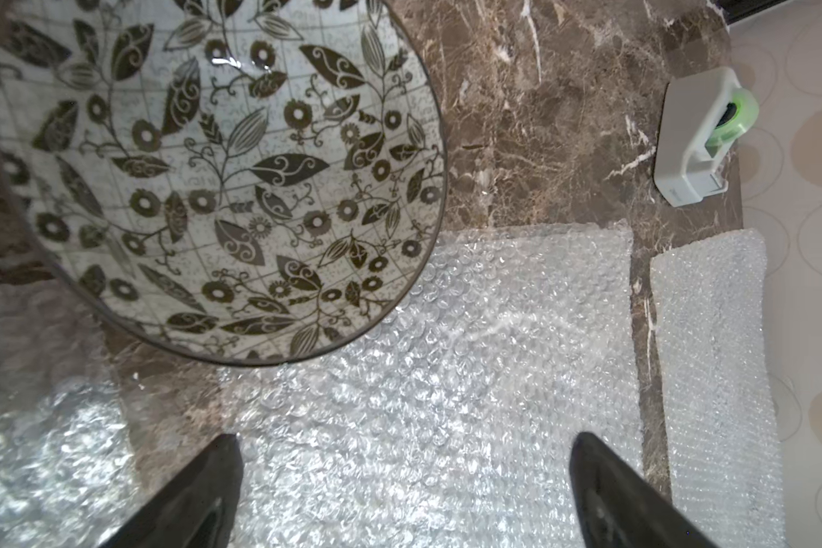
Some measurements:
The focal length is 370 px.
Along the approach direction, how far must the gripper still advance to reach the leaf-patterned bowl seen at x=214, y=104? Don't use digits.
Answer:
seven centimetres
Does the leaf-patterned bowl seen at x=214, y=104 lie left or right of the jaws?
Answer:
left
